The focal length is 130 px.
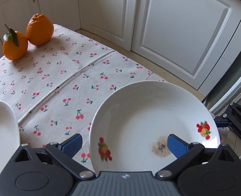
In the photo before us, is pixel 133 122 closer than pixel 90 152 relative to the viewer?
No

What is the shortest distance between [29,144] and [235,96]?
0.65 metres

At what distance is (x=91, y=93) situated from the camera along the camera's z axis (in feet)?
0.70

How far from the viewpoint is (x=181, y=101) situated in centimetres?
19.7

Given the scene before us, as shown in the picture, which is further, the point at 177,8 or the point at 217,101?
the point at 217,101

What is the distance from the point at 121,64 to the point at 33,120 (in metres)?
0.19

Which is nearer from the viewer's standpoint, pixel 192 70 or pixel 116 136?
pixel 116 136

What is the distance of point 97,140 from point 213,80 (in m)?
0.80

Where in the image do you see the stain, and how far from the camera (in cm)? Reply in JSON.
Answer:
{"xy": [161, 148], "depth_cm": 16.8}

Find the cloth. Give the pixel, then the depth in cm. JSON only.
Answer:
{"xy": [59, 83], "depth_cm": 22.2}

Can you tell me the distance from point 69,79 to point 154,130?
6.66 inches

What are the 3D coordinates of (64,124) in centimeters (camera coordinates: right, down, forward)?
(-8.2, 3.7, 17.8)

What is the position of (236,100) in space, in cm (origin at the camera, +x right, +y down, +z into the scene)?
(47.1, 0.4, 38.7)

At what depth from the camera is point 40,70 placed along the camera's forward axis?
241mm

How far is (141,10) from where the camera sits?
2.242 ft

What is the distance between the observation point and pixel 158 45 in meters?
0.79

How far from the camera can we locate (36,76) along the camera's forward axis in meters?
0.23

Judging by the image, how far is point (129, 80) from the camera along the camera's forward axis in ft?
0.76

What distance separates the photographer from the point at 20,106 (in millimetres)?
188
